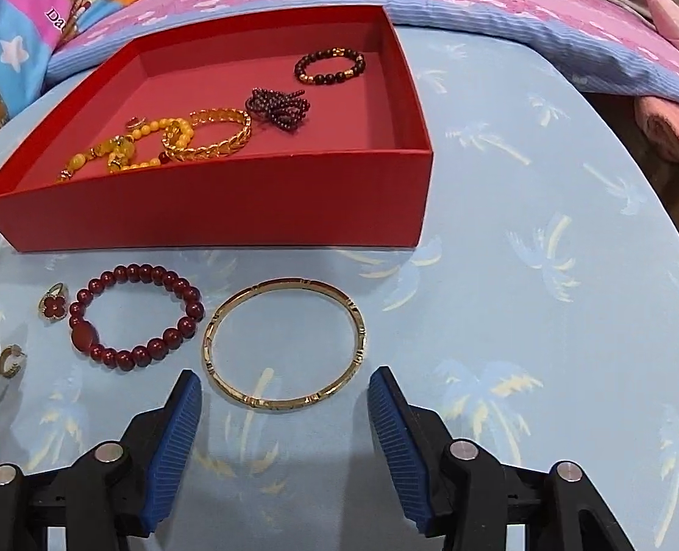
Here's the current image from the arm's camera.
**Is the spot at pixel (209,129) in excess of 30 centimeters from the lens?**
no

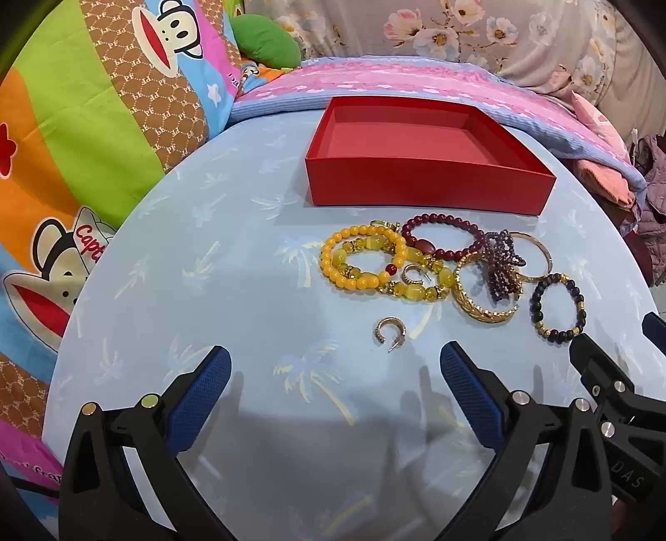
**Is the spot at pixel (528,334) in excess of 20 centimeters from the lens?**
no

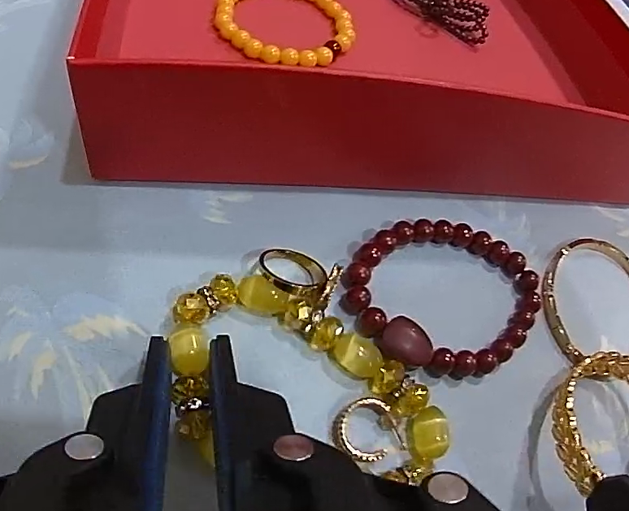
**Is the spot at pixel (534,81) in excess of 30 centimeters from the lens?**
no

